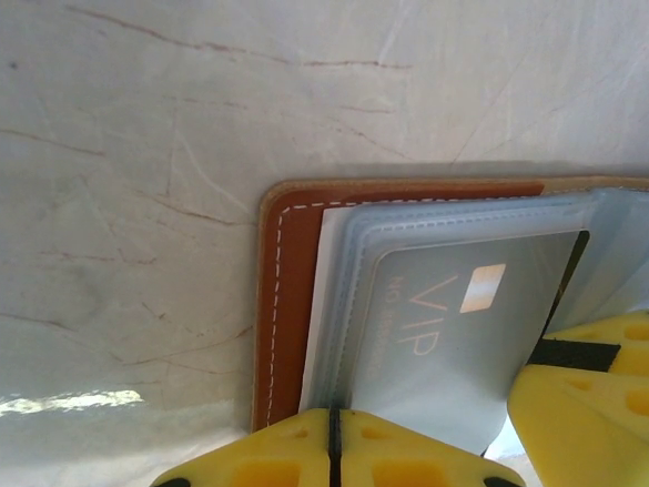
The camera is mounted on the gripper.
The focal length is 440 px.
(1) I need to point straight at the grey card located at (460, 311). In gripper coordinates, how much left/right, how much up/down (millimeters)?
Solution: 26 mm to the right and 24 mm up
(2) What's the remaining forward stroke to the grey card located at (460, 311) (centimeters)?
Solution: 1.0 cm
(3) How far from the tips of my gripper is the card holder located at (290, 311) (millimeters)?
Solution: 33 mm
